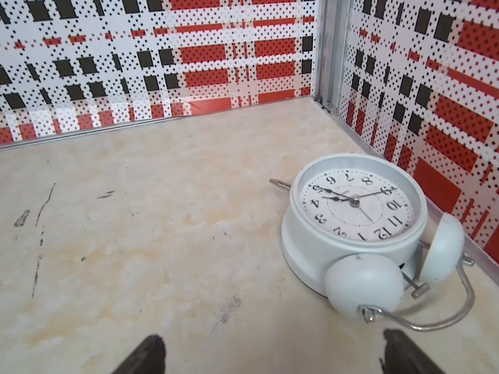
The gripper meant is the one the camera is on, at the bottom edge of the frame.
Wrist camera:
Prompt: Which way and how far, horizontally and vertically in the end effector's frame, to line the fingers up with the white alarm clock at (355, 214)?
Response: The gripper should go 6.5 cm to the right and 2.7 cm down.

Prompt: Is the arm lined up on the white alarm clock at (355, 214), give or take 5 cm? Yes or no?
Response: no

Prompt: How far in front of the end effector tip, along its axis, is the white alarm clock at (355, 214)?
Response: 13.4 cm ahead.

